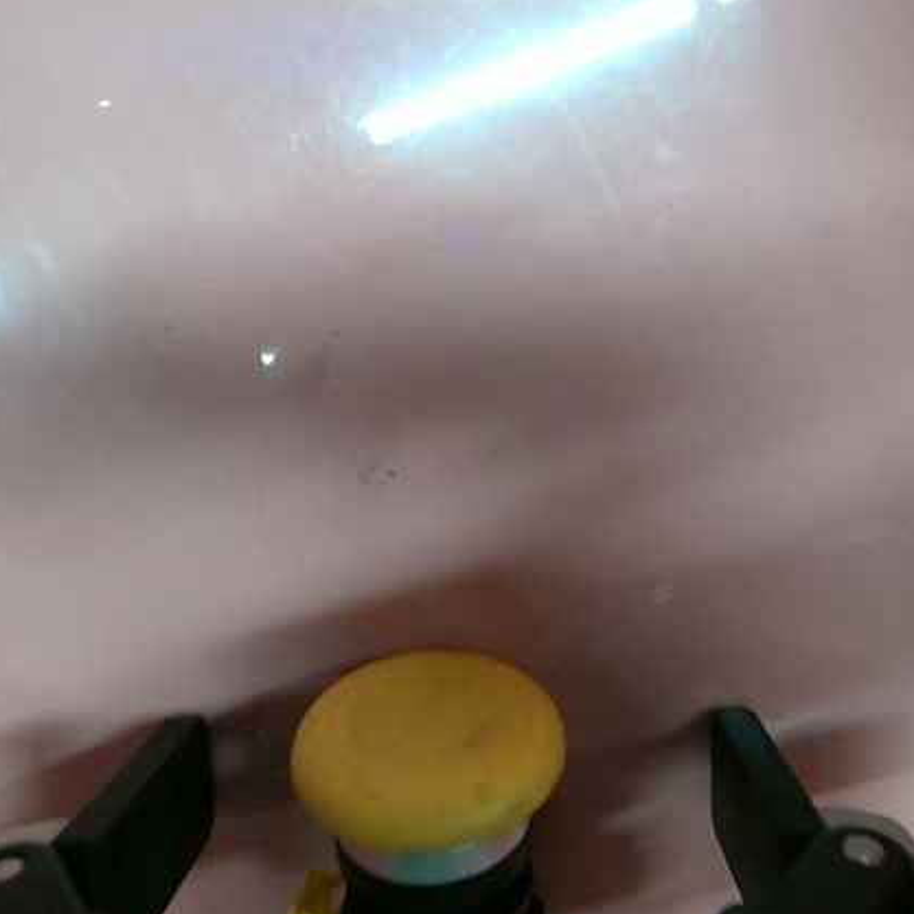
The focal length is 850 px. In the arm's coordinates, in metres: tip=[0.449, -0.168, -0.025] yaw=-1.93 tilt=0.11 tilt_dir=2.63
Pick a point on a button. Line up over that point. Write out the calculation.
Button: at (430, 755)
Going straight down, the gripper lands at: (464, 726)
Gap right in the image ≈ -0.002 m
Gap up in the image ≈ 0.019 m, ignoring height (the point only appears below the landing spot because of the viewpoint)
Image right, in the arm's axes = (cos(yaw), sin(yaw)) = (cos(-1.93), sin(-1.93)) = (-0.352, -0.936)
Image up, in the arm's axes = (-sin(yaw), cos(yaw)) = (0.936, -0.352)
Move = gap right × image right + gap up × image up = -0.002 × (-0.352, -0.936) + 0.019 × (0.936, -0.352) = (0.018, -0.005) m
Target = tip + move = (0.449, -0.168) + (0.018, -0.005) = (0.467, -0.173) m
Length of the move = √(0.018² + (-0.005)²) = 0.019 m
Lined up to begin with (within 0.02 m)? 0.019 < 0.02, so yes
